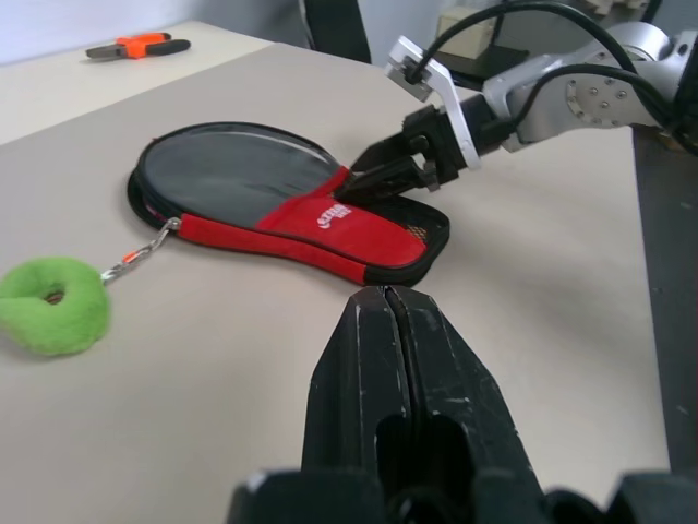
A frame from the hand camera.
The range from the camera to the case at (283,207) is 34.6 cm.
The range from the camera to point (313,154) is 43.3 cm.
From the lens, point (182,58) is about 66.4 cm away.
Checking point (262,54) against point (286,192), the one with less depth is point (286,192).
